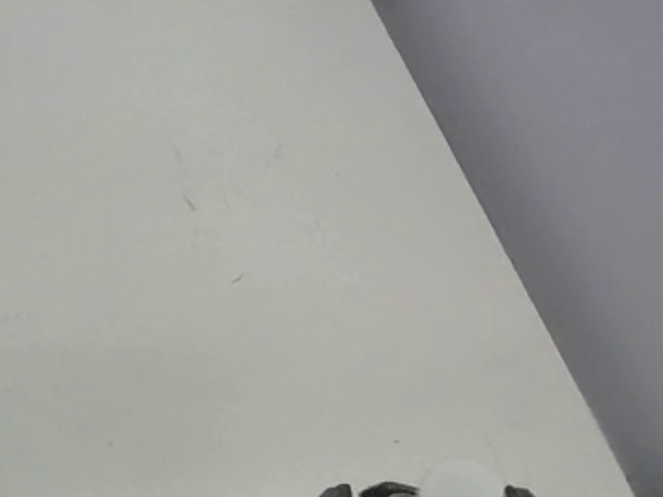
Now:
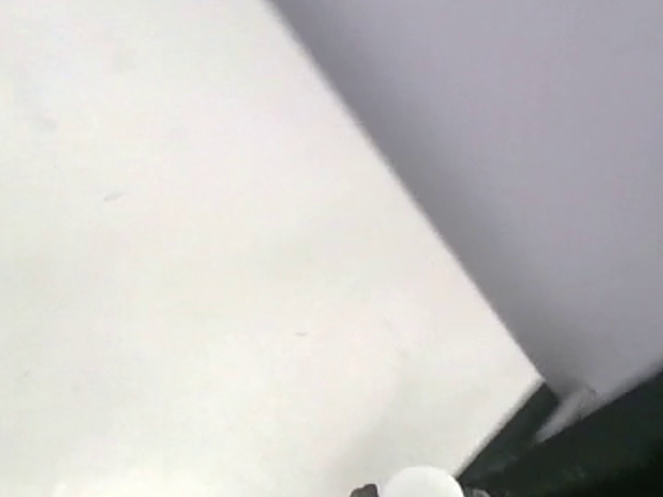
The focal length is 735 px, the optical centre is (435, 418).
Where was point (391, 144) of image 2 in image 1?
[526, 255]
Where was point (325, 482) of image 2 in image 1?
out of view
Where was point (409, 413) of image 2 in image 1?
out of view
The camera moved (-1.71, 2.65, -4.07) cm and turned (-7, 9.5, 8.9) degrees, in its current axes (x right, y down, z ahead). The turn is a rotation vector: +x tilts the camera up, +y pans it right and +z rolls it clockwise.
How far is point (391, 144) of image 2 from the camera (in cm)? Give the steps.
Match in image 1: (526, 255)
Lens distortion: small
With the camera's turn undone = (526, 255) rotated by (7, -9.5, -8.9) degrees = (371, 156)
Parallax in x = 371 - 391 = -20 px
Pixels from centre = 371 - 435 = -64 px
Depth = (focal length · move right - pixels from centre · move ahead) / parallax = (735 · (-1.71) - (-64) · (-4.07)) / (-20) = (-1256.85 - 260.48) / (-20) = -1517.33 / (-20) = 75.9 cm
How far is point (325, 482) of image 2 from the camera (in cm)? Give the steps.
Match in image 1: out of view, so can't triangulate
Estimated depth ≈ 57.7 cm
